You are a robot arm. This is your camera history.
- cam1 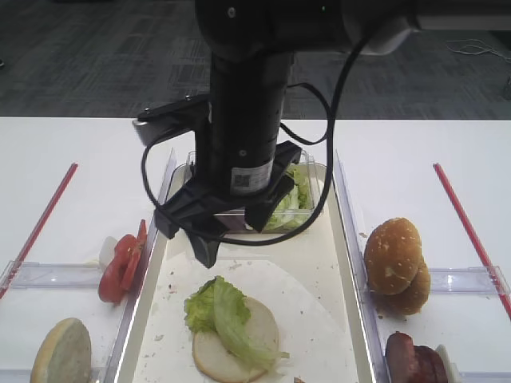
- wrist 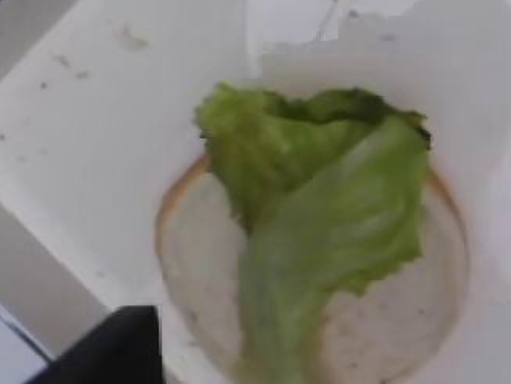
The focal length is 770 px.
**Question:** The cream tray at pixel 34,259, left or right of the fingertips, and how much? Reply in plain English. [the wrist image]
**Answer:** Best guess: 10.7 centimeters to the left.

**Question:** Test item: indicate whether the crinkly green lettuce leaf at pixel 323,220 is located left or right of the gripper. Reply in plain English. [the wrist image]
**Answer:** Left for the crinkly green lettuce leaf at pixel 323,220.

